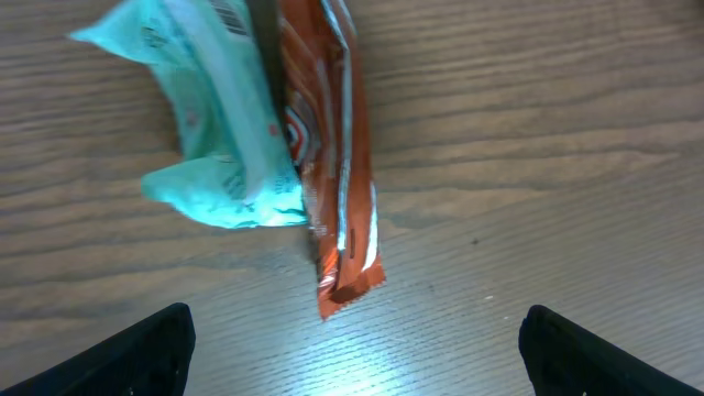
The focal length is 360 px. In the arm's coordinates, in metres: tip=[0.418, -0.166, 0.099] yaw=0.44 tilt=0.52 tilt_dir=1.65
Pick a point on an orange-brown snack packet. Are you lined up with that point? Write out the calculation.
Orange-brown snack packet: pixel (326, 109)
Going straight down, the gripper lands at: (320, 274)
Error right in the picture: about 0.001 m
Error up in the picture: about 0.077 m
Picture right, in the arm's axes = (cos(yaw), sin(yaw)) = (cos(0.44), sin(0.44)) = (0.905, 0.426)
Picture up, in the arm's axes = (-sin(yaw), cos(yaw)) = (-0.426, 0.905)
Move = error right * picture right + error up * picture up = 0.001 * (0.905, 0.426) + 0.077 * (-0.426, 0.905) = (-0.032, 0.070) m
New position = tip + move = (0.418, -0.166) + (-0.032, 0.070) = (0.386, -0.096) m
Length of the move = sqrt((-0.032)^2 + 0.070^2) = 0.077 m
Lined up (within 0.02 m)? 0.077 >= 0.02, so no
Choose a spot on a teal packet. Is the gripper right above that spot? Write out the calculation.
Teal packet: pixel (231, 187)
Going straight down, the gripper lands at: (320, 274)
Error right in the picture: about -0.039 m
Error up in the picture: about 0.038 m
Picture right, in the arm's axes = (cos(yaw), sin(yaw)) = (cos(0.44), sin(0.44)) = (0.905, 0.426)
Picture up, in the arm's axes = (-sin(yaw), cos(yaw)) = (-0.426, 0.905)
Move = error right * picture right + error up * picture up = -0.039 * (0.905, 0.426) + 0.038 * (-0.426, 0.905) = (-0.051, 0.018) m
New position = tip + move = (0.418, -0.166) + (-0.051, 0.018) = (0.367, -0.148) m
Length of the move = sqrt((-0.051)^2 + 0.018^2) = 0.054 m
Lined up (within 0.02 m)? 0.054 >= 0.02, so no
